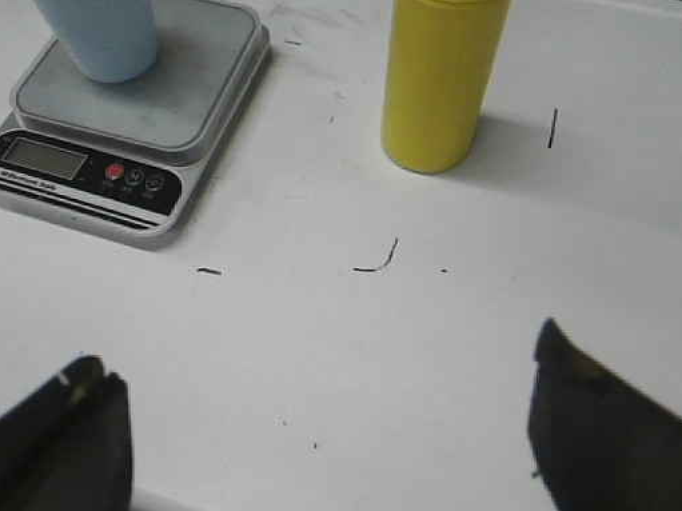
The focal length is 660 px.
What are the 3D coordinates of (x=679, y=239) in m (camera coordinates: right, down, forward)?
(0.216, -0.011, 0.432)

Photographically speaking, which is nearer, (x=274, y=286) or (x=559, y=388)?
(x=559, y=388)

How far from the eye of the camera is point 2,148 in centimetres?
43.4

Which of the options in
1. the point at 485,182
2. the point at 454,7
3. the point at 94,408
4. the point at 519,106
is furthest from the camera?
the point at 519,106

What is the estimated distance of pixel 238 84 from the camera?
462 millimetres

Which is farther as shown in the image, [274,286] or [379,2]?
[379,2]

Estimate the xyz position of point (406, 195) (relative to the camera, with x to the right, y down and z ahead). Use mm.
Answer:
(44, -41, 446)

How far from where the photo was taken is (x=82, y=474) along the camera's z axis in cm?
9.0

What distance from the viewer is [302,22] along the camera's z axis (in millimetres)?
531

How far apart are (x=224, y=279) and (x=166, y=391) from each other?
3.01 inches

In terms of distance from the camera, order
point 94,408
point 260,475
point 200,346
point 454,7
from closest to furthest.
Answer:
point 94,408 < point 454,7 < point 260,475 < point 200,346

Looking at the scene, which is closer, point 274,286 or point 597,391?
point 597,391

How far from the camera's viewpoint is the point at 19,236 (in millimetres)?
425

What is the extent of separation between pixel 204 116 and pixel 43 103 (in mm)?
112

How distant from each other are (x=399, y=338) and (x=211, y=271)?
0.125 meters

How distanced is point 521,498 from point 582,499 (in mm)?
281

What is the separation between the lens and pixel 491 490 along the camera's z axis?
13.91 inches

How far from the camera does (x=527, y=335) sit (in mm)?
398

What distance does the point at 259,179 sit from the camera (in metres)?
0.451

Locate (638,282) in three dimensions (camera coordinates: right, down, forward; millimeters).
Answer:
(182, 16, 416)

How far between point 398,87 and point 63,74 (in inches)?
9.26

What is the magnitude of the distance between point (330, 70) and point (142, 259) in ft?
0.683

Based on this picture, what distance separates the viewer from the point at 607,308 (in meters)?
0.407
